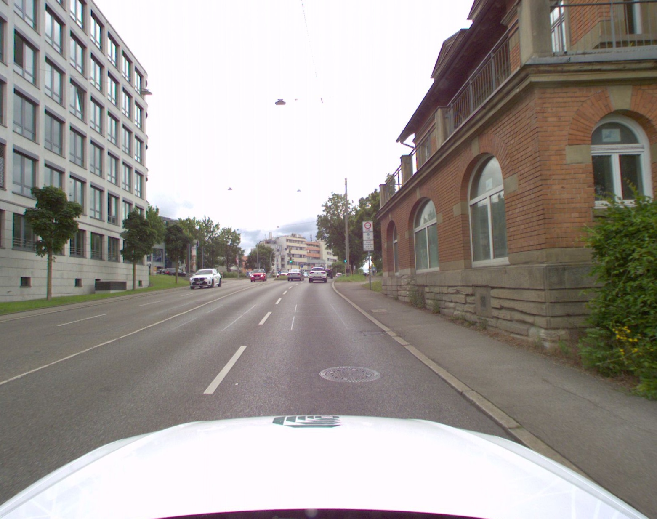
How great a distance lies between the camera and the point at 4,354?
7.33m

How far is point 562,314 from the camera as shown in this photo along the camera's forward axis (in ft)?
21.7

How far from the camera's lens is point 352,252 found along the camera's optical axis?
5507cm

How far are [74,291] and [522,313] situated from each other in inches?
1126

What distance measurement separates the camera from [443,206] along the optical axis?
11381 mm

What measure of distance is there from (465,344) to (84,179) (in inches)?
1192

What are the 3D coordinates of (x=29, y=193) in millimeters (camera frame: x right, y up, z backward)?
(-15641, 3403, -20271)

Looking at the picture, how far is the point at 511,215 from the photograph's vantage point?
304 inches

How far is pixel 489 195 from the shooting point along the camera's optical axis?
9.02 meters

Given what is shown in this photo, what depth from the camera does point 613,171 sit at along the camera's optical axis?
7.11 metres

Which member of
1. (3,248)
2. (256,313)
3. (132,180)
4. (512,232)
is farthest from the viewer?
(132,180)

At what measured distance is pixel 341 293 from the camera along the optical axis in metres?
21.9

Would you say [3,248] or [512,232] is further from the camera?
[3,248]

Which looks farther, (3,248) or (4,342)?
(3,248)

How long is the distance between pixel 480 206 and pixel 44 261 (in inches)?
995

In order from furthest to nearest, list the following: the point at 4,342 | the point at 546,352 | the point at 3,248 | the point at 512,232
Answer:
the point at 3,248, the point at 4,342, the point at 512,232, the point at 546,352

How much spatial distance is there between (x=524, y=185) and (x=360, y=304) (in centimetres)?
925

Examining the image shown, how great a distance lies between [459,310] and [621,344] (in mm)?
5177

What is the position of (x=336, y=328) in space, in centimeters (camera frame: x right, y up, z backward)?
(16, -166, -1005)

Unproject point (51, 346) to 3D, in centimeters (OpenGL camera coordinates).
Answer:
(-570, -176, -798)

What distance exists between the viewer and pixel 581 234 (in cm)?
680

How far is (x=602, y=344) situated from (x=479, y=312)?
315 centimetres

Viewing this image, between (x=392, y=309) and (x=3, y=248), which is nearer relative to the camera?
(x=392, y=309)
